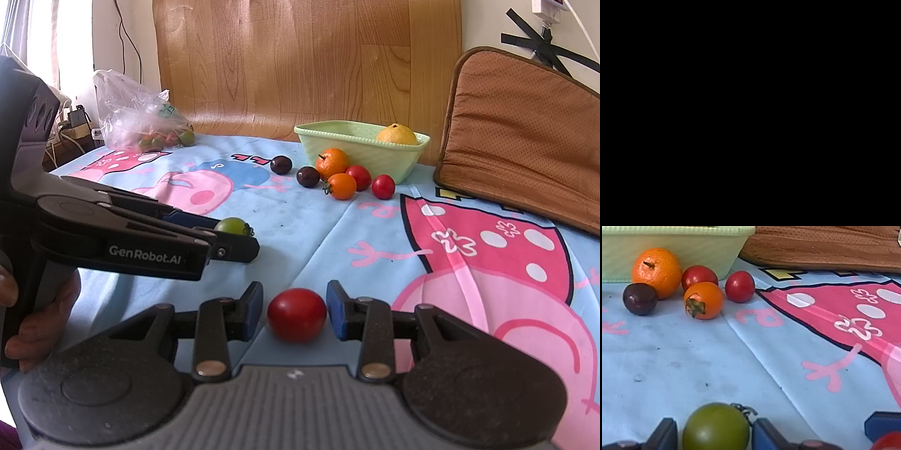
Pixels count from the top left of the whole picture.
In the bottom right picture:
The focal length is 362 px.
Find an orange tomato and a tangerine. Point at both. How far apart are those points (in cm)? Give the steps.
Orange tomato: at (704, 300), depth: about 25.3 cm
Tangerine: at (657, 271), depth: about 26.9 cm
Gap across the image: about 4.4 cm
Depth gap = 26.9 - 25.3 = 1.6 cm
Total distance = sqrt(gap across the image^2 + depth gap^2) = sqrt(4.4^2 + 1.6^2) = 4.7 cm
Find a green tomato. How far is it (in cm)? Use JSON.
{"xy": [715, 437], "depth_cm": 14.0}
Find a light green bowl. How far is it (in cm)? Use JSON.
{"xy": [613, 252], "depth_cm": 28.3}
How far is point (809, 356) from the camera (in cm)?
24.0
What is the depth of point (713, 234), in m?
0.29
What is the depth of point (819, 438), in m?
0.18
